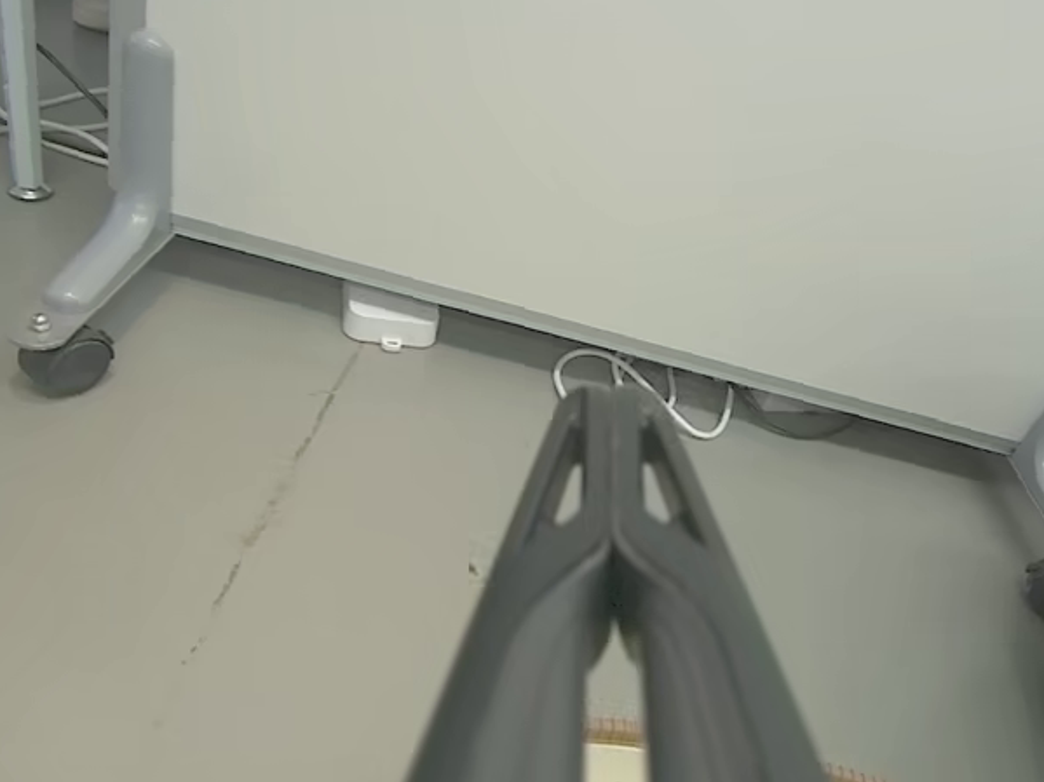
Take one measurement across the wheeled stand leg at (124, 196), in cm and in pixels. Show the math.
Actual span ~ 29.6 cm
Opposite edges: (50, 395), (173, 69)
Span in the image = sqrt((173 - 50)**2 + (395 - 69)**2) = 348 px
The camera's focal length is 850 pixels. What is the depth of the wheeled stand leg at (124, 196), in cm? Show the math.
Depth = focal length * actual span / span in the image = 850 * 29.6 / 348 = 72.3 cm
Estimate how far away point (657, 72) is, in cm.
72.7
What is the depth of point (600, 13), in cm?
69.9
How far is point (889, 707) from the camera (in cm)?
70.2
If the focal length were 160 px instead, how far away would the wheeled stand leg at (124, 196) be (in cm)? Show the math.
Depth = focal length * actual span / span in the image = 160 * 29.6 / 348 = 13.6 cm
